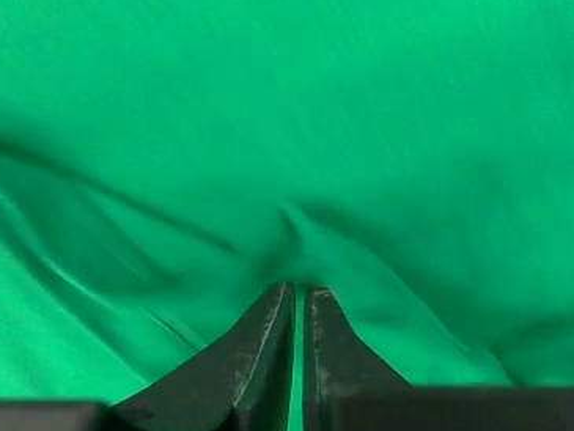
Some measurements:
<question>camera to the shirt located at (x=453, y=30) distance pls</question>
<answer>Approximately 0.146 m.</answer>
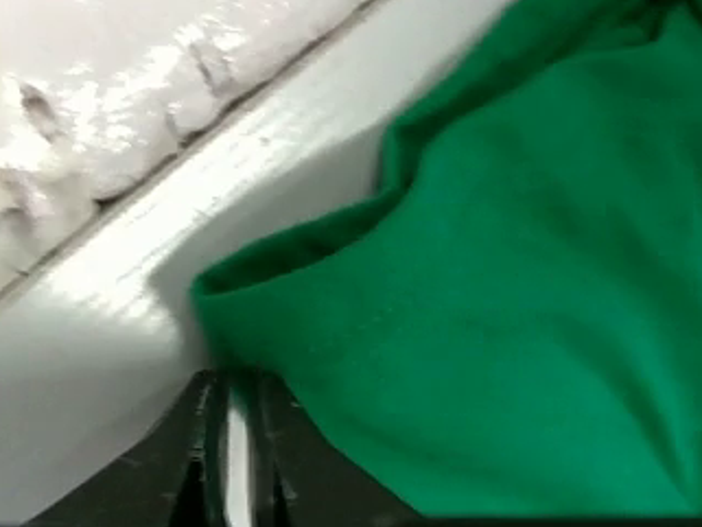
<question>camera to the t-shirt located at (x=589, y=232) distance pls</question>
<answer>Approximately 0.191 m.</answer>
